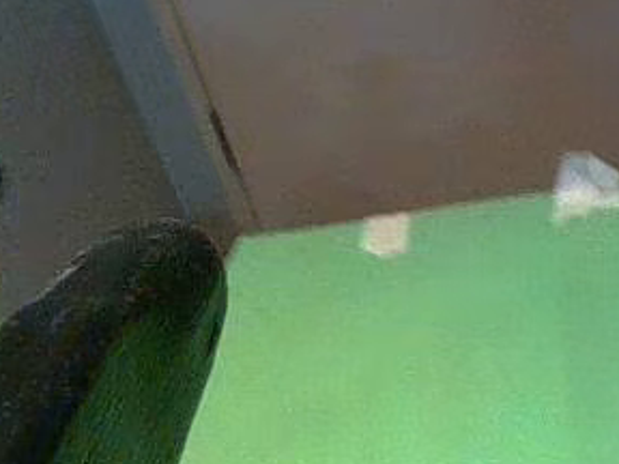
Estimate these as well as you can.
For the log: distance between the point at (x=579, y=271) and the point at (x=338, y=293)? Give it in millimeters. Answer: Measured in 3D, the distance from the point at (x=579, y=271) to the point at (x=338, y=293) is 154 mm.
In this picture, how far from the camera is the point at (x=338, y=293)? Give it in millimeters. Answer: The depth of the point at (x=338, y=293) is 559 mm.
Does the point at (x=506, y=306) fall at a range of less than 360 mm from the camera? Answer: no
